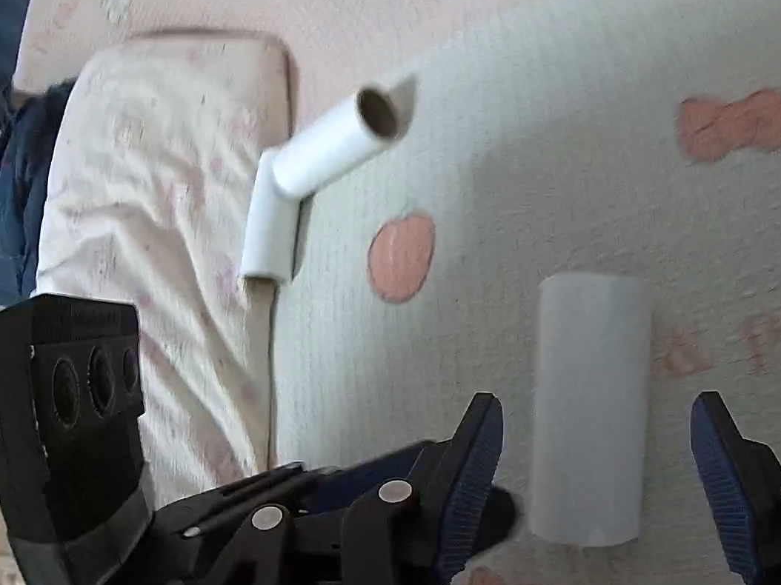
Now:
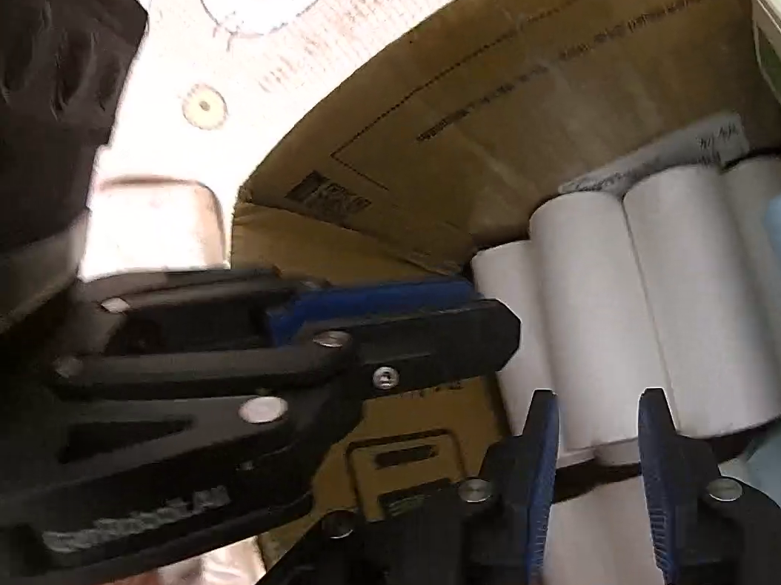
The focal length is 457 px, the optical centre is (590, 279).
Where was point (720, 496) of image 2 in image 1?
on the gripper
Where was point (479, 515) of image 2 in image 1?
on the gripper
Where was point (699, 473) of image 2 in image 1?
on the gripper
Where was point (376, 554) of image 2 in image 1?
on the gripper
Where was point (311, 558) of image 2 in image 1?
on the gripper
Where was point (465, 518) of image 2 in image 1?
on the gripper
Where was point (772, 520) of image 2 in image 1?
on the gripper
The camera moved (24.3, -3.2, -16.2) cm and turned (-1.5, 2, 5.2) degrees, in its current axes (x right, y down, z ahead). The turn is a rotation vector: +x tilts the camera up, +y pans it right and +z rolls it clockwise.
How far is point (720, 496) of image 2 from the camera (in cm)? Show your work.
In image 1: it moves with the camera, so can't triangulate
Depth ≈ 7.4 cm
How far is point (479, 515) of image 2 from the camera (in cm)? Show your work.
In image 1: it moves with the camera, so can't triangulate
Depth ≈ 7.1 cm
